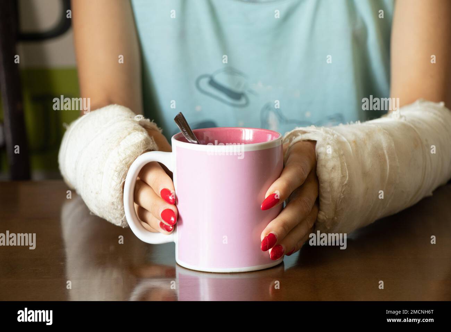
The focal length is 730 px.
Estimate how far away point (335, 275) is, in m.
0.539
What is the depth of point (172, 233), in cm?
55.2
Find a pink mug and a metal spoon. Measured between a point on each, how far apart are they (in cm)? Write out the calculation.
Pink mug: at (217, 198), depth ≈ 51.7 cm
Metal spoon: at (185, 129), depth ≈ 54.9 cm
Gap across the image ≈ 5.6 cm
Depth gap = 54.9 - 51.7 = 3.2 cm
Distance = sqrt(gap across the image^2 + depth gap^2) = sqrt(5.6^2 + 3.2^2) = 6.4 cm
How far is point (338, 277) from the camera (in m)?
0.535
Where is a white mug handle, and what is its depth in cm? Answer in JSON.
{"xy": [130, 197], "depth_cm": 55.4}
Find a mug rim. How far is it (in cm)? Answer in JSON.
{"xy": [243, 145], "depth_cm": 51.1}
